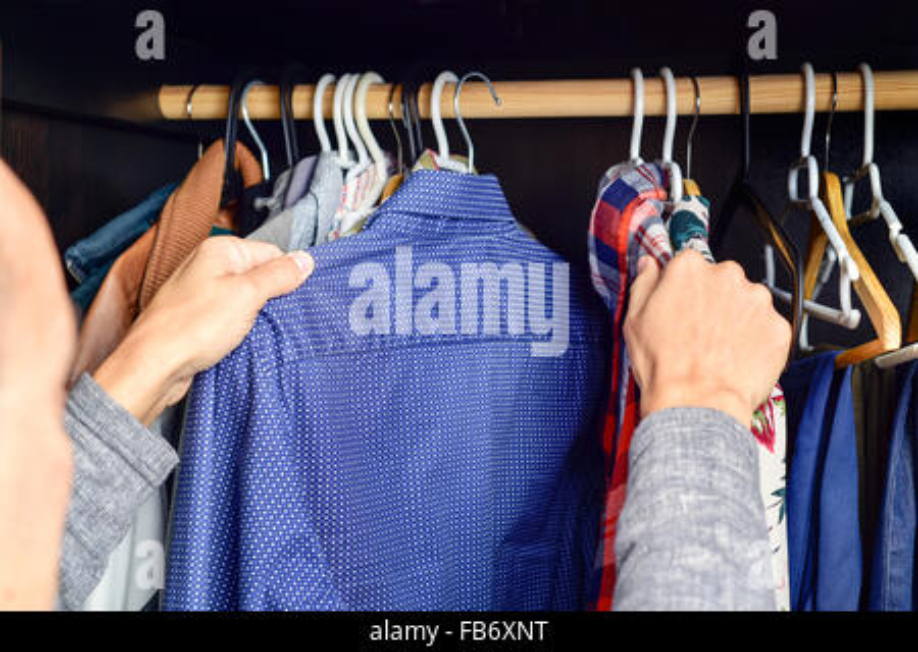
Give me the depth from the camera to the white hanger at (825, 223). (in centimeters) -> 105.1 centimeters.
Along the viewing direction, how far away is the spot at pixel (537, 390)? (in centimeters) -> 108.4 centimeters.
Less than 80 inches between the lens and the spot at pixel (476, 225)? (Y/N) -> Y.
